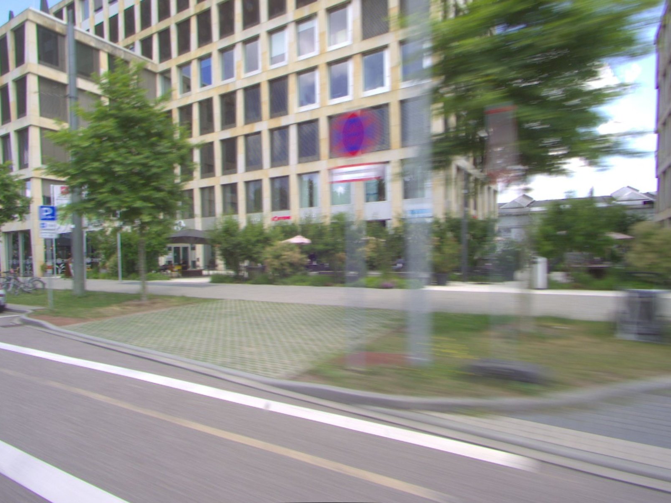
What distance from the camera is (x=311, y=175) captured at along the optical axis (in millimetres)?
31768

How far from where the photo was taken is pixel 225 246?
783 inches

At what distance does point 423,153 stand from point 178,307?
32.0 ft

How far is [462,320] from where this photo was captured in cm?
865

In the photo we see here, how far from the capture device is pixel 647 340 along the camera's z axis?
6.97 m

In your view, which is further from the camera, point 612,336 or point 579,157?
point 612,336

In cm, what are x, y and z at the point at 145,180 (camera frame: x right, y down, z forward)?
(-614, -219, 1319)

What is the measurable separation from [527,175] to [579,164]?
3.00 feet

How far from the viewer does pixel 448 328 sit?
8.37m

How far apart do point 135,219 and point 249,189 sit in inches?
862

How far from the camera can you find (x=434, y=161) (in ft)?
24.8

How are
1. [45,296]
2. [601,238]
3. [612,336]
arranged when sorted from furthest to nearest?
[45,296] > [601,238] > [612,336]

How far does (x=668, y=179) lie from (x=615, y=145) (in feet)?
113

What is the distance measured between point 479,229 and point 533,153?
14440 mm

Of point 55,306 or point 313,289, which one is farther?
point 313,289

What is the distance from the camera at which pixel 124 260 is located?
25451 mm

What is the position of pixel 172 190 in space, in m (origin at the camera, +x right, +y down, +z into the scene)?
(-6.10, -2.18, 15.30)

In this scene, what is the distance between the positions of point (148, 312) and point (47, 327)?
237 centimetres

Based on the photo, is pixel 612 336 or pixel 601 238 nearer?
pixel 612 336

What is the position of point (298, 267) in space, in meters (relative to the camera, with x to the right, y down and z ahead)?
(-1.71, 0.70, 18.90)

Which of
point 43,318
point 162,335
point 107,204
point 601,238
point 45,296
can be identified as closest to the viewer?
point 162,335

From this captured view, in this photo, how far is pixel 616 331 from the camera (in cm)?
728

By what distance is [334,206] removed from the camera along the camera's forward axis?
98.9ft
